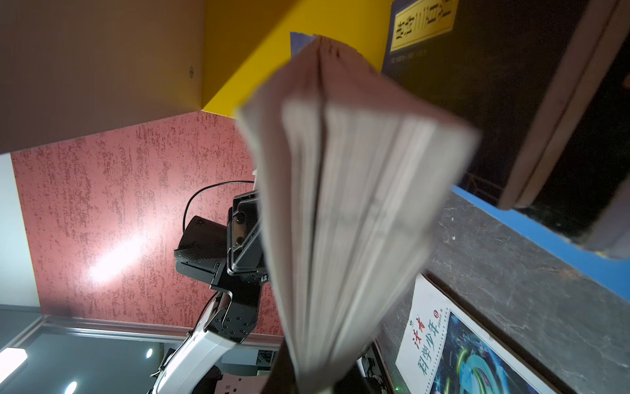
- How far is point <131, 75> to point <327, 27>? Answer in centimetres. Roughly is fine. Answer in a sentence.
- Going straight from point <131, 75> to point <327, 27> covers 18 centimetres.
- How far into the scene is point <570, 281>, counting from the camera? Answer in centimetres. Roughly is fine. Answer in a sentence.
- Point <570, 281> is at a depth of 22 centimetres.
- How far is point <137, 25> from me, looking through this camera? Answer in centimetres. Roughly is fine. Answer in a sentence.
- The camera sees point <137, 25> at a depth of 13 centimetres.
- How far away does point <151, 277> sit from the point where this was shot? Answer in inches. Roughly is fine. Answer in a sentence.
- The depth of point <151, 277> is 27 inches.
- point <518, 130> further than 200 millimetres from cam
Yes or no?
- no
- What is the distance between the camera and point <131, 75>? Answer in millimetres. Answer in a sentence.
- Along the camera's viewing axis, point <131, 75> is 133 millimetres out.
